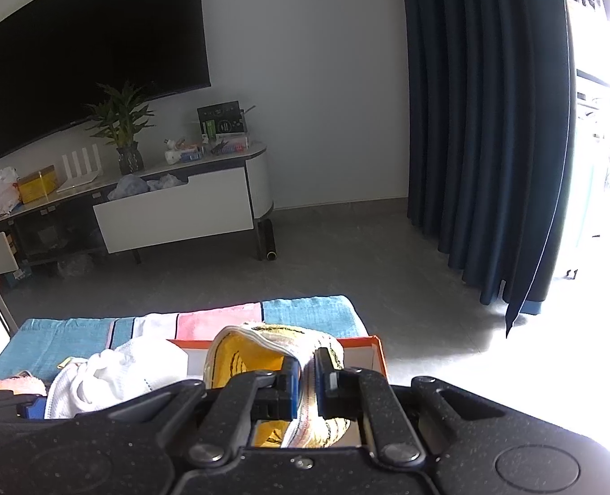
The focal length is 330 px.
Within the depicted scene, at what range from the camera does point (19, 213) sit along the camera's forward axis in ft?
3.519

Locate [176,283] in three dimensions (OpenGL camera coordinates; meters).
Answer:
(-0.492, -0.133, -1.212)

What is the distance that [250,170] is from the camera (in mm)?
1130

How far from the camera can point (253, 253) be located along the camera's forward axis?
1.358 metres

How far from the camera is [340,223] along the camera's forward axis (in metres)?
1.513

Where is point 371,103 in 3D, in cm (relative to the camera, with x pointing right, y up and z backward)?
(29.0, 63.9, -135.8)

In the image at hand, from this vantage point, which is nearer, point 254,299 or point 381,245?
point 254,299

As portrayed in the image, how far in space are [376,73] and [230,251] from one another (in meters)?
1.001

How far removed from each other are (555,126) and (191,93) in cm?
131.2

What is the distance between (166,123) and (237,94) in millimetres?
332

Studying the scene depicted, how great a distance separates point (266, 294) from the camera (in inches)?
43.46

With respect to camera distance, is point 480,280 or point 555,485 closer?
point 555,485

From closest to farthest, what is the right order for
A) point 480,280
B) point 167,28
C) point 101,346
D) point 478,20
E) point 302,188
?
point 101,346
point 478,20
point 480,280
point 167,28
point 302,188

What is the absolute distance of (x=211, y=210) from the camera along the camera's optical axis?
1.102 m

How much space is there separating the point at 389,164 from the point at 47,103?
1.650 meters

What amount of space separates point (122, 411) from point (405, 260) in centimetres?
121.4

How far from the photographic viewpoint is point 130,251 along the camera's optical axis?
58.13 inches

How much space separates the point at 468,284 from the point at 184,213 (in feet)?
3.181

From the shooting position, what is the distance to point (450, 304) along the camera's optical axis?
94.6cm

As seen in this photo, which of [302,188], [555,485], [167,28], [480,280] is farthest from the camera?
[302,188]

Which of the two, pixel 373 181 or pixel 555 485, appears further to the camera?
pixel 373 181

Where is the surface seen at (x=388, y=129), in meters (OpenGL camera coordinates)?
(0.372, 0.536, -1.415)

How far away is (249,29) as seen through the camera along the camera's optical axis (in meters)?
1.173
